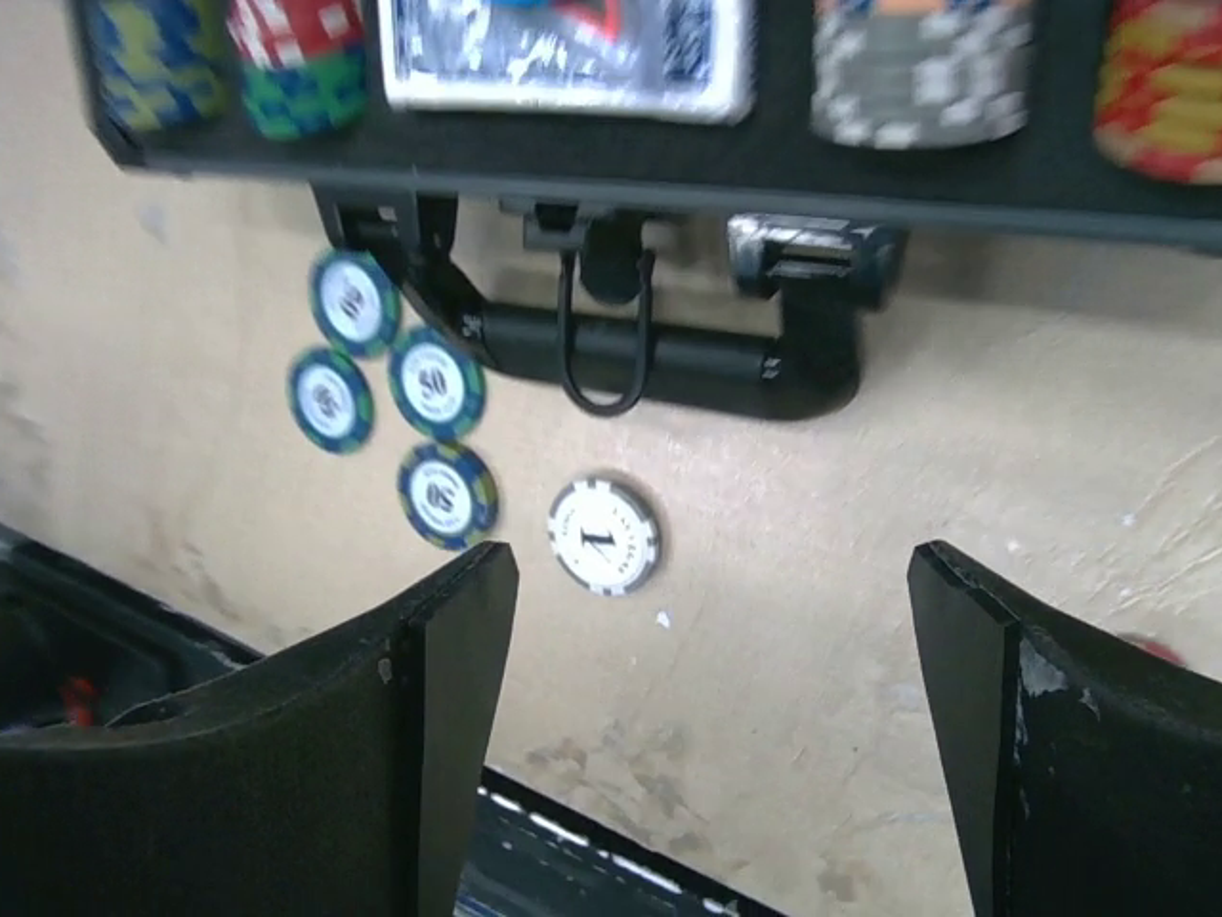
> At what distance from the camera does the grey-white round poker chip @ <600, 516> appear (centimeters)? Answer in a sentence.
The depth of the grey-white round poker chip @ <600, 516> is 26.7 centimeters.
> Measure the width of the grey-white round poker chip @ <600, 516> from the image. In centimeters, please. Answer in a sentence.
Side to side, the width of the grey-white round poker chip @ <600, 516> is about 3.9 centimeters.
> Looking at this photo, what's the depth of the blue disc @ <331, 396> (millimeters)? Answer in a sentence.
The estimated depth of the blue disc @ <331, 396> from the camera is 304 millimeters.
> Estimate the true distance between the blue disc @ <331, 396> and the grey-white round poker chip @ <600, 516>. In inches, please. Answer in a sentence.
The estimated distance from the grey-white round poker chip @ <600, 516> to the blue disc @ <331, 396> is 4.7 inches.
